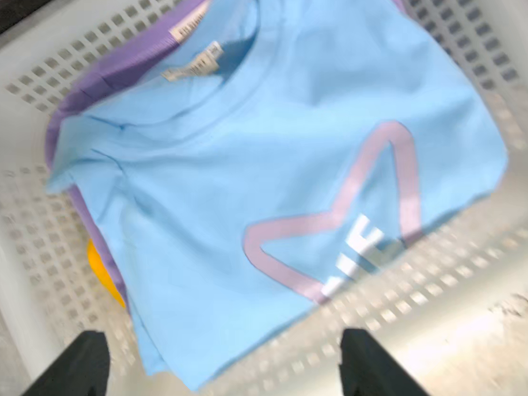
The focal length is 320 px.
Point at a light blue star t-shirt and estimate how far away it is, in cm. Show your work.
Location: (265, 170)
Endpoints: (170, 12), (347, 281)
Span in the image = √((347 - 170)² + (281 - 12)²) = 322 px
Real span ≈ 21.0 cm
Distance from the camera = focal length × real span / span in the image = 320 × 21.0 / 322 = 20.9 cm
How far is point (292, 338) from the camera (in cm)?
21.0
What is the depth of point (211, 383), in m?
0.21
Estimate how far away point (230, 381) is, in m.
0.21
